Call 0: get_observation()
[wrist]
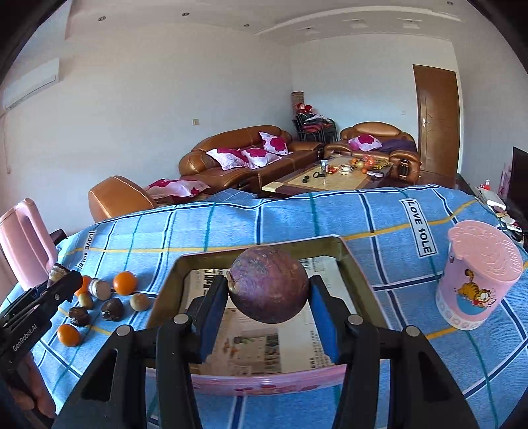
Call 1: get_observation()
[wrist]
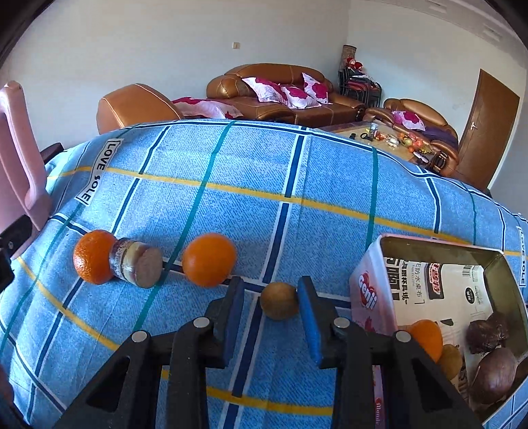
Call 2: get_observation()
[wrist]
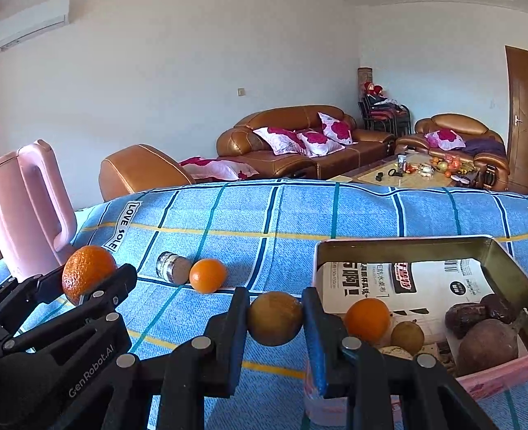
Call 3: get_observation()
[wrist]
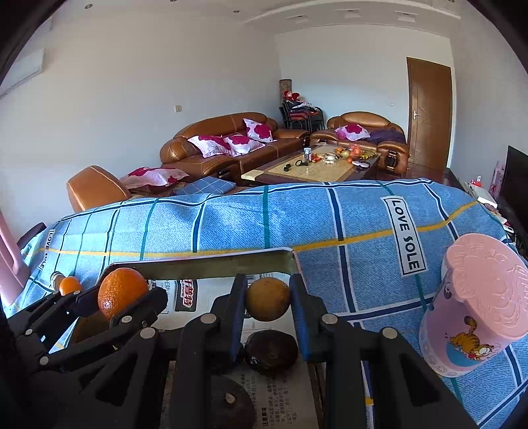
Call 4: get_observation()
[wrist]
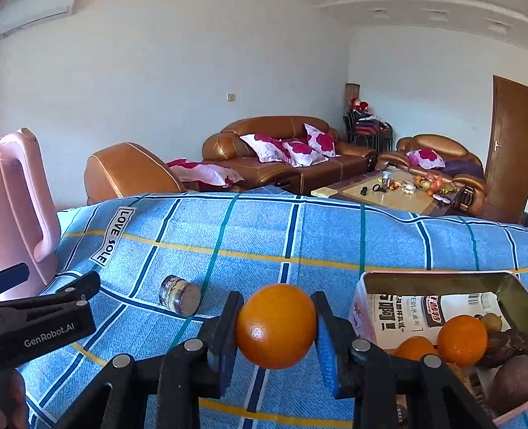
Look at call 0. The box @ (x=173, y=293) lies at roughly 209 mm from the camera.
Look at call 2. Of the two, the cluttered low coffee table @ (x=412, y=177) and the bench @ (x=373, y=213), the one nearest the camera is the bench.
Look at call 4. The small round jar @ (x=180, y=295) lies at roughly 199 mm from the camera.
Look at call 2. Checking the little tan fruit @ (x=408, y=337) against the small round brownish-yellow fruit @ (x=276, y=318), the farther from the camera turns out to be the little tan fruit.
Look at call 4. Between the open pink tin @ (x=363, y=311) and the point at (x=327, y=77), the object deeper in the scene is the point at (x=327, y=77).
